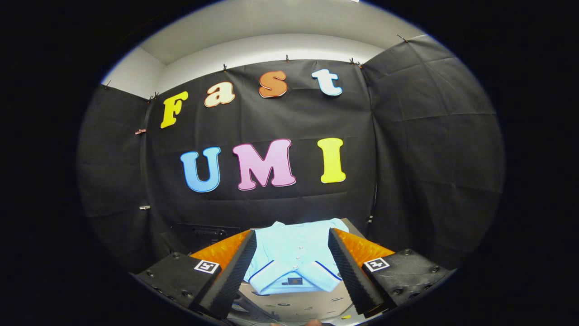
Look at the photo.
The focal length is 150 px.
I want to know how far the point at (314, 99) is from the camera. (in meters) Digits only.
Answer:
0.872
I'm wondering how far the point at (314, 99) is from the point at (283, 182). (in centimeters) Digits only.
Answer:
64.6
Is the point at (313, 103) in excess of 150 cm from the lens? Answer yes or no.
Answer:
no
